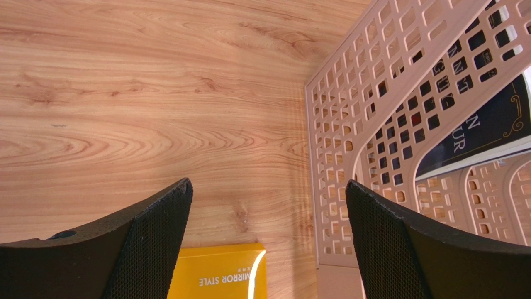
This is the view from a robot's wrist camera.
How far must you still advance to be level with the pink organizer at (390, 85)? (Unit: centimetres) Spell it out.
=> Ten centimetres
what sideways move puts the gripper in line with the pink organizer at (390, 85)? (Unit: centimetres) Spell it out.
=> Right: ten centimetres
